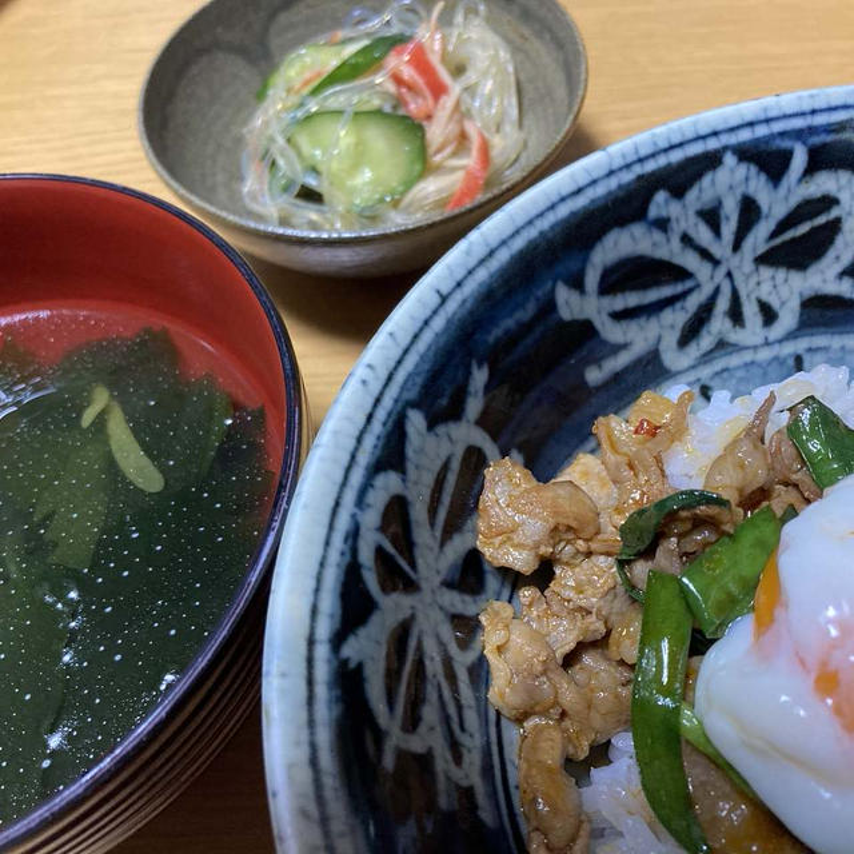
Need depth of the point at column 535, row 430 from the camera. No need to be exact. Say it as you would aloud.

twenty-four centimetres

Depth of the egg yolk @ column 766, row 598 from the viewer? No need to be exact. Say it as you would aloud.

twenty centimetres

The cucumber slice @ column 362, row 155 and the sliced green onion @ column 730, row 573: distance? No need to be exact. Say it as you would aloud.

seventeen centimetres

Find the depth of the sliced green onion @ column 730, row 573. No need to be exact. Say it as you would aloud.

twenty-one centimetres

